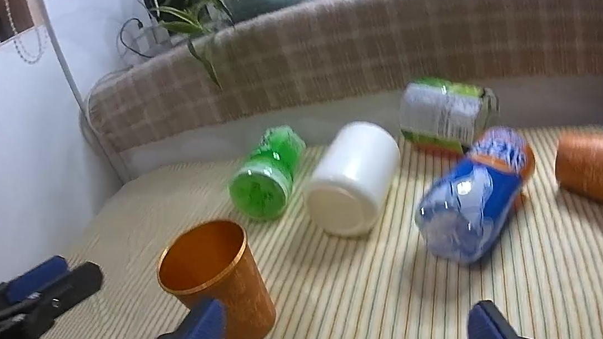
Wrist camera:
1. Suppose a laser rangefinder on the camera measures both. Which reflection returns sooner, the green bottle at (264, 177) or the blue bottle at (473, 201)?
The blue bottle.
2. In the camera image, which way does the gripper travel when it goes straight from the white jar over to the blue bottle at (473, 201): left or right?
Right.
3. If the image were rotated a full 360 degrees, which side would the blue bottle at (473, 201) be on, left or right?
Right.
